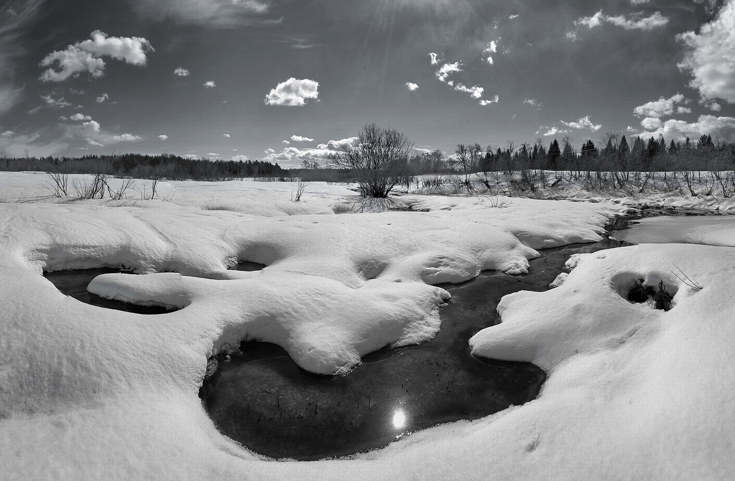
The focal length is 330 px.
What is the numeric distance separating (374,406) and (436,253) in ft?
10.9

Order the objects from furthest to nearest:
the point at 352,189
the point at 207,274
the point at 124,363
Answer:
the point at 352,189, the point at 207,274, the point at 124,363

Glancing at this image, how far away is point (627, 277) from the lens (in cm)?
379

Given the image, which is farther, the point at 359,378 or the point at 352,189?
the point at 352,189

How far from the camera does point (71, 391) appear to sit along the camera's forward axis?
6.61ft

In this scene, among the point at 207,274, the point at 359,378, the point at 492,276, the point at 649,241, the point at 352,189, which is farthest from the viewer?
the point at 352,189

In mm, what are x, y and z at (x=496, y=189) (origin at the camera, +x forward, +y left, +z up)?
(21234, -8316, 3254)

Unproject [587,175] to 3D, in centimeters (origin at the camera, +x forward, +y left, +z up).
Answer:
(2130, -1418, 420)

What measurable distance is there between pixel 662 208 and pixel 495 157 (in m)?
28.0

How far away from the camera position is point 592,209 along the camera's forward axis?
38.4ft

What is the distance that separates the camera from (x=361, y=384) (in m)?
2.71

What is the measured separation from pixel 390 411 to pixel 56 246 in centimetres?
455

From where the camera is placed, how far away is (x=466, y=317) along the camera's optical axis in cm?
388

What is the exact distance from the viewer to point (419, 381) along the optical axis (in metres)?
2.76

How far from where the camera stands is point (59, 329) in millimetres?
2322

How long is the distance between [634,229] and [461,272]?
7210mm

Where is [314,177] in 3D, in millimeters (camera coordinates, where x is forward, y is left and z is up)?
(38844, 6205, 7402)

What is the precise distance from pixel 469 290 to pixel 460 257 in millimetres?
869

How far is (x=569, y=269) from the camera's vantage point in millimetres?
5398

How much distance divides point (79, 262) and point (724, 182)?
972 inches

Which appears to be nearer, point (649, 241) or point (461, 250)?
point (461, 250)

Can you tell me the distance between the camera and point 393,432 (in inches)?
87.0

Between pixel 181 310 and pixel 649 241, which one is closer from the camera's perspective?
pixel 181 310
